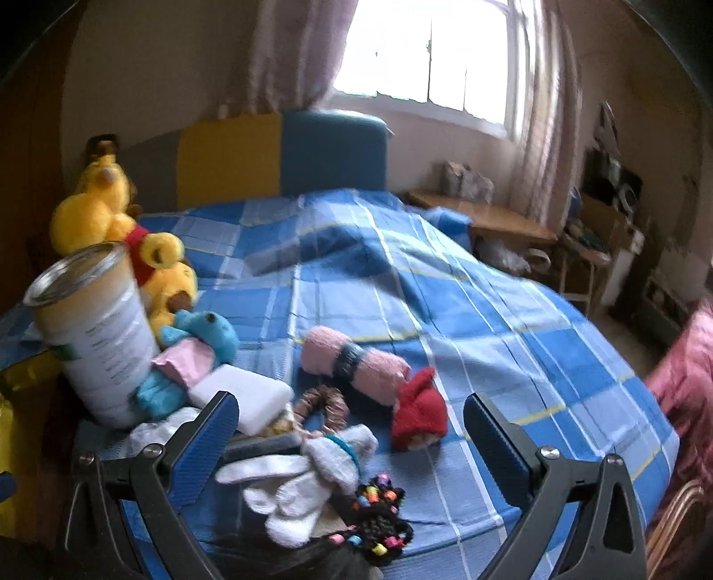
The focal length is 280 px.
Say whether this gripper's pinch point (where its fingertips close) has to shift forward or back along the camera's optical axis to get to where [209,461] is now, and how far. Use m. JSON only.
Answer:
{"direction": "back", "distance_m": 0.049}

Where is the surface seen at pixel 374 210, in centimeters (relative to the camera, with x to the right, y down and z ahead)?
(6.1, -26.3, 67.6)

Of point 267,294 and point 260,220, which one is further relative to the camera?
point 260,220

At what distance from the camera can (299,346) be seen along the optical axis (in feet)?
1.113

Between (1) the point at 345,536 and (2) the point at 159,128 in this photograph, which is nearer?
(1) the point at 345,536

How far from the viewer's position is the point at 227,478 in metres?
0.159

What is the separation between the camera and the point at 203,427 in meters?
0.083

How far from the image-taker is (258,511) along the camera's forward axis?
0.463 feet

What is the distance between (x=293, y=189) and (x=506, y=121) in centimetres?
130.6

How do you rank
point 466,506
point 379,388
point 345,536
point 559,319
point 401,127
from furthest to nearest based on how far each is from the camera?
point 401,127
point 559,319
point 379,388
point 466,506
point 345,536

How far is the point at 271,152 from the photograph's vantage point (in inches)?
30.49

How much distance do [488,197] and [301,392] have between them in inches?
53.99

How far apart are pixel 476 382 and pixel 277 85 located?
113.8 centimetres

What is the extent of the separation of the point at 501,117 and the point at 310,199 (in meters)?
1.298

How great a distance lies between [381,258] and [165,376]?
0.395 meters

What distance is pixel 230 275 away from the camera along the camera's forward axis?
1.748 feet

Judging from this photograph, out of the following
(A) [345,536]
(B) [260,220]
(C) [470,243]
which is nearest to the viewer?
(A) [345,536]

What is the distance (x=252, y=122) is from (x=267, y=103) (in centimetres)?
16.0

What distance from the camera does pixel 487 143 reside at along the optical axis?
1.127m

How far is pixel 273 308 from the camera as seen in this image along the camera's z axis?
400 millimetres

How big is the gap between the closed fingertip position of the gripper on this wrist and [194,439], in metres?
0.077

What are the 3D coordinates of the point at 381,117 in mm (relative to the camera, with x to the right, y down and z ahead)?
(139, -882, 1013)

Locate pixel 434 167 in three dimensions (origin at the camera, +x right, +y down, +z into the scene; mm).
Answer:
(408, -705, 1163)

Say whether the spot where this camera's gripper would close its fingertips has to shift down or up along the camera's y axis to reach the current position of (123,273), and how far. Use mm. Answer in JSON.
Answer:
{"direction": "up", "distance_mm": 71}

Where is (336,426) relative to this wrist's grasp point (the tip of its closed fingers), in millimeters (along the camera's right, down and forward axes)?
(-14, 69, 108)

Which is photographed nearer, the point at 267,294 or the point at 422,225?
the point at 267,294

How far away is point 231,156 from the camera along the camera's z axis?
0.751 m
